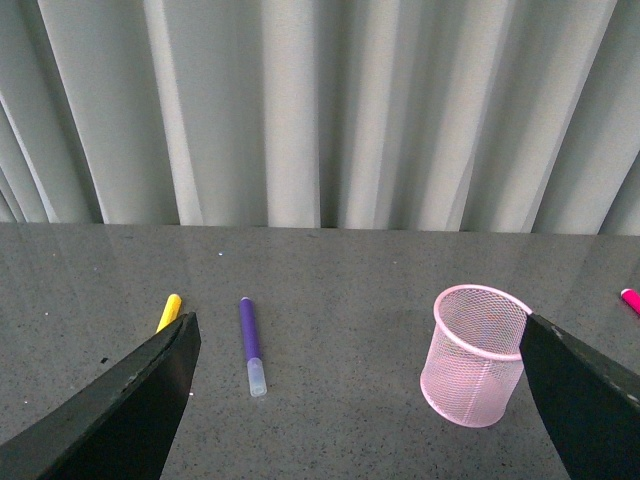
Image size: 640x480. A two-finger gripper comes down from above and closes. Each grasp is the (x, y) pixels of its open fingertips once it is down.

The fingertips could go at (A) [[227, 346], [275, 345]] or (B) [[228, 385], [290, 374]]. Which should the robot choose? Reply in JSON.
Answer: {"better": "A", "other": "off_balance"}

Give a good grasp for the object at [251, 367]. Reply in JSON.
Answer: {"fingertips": [[234, 345], [268, 339]]}

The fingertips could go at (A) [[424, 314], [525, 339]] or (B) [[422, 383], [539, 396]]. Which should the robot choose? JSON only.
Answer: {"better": "A", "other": "slips"}

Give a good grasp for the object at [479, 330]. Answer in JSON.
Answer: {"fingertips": [[422, 326], [525, 340]]}

